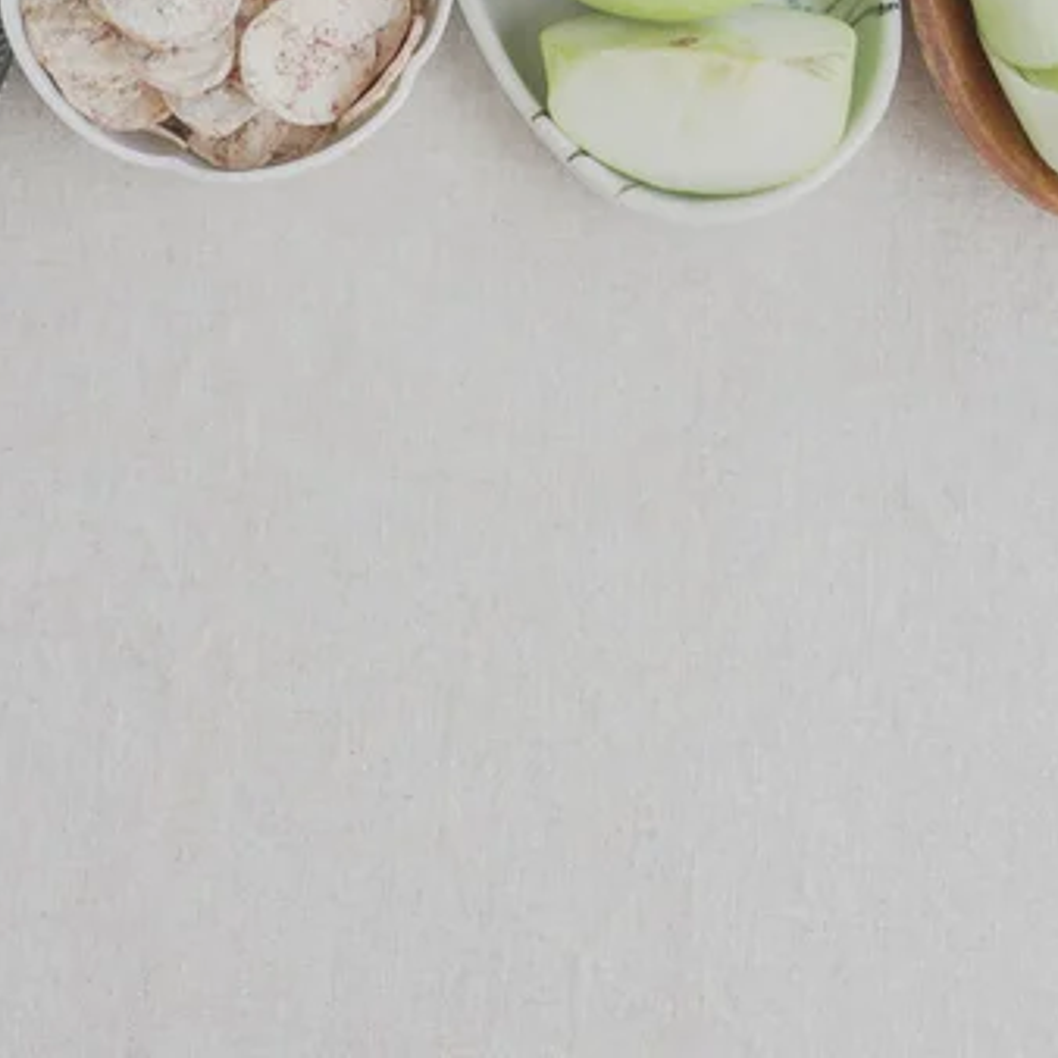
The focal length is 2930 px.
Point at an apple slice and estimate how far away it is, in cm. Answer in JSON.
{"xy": [705, 95], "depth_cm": 65.5}
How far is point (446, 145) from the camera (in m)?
0.695
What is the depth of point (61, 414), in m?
0.687
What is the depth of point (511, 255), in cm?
69.5
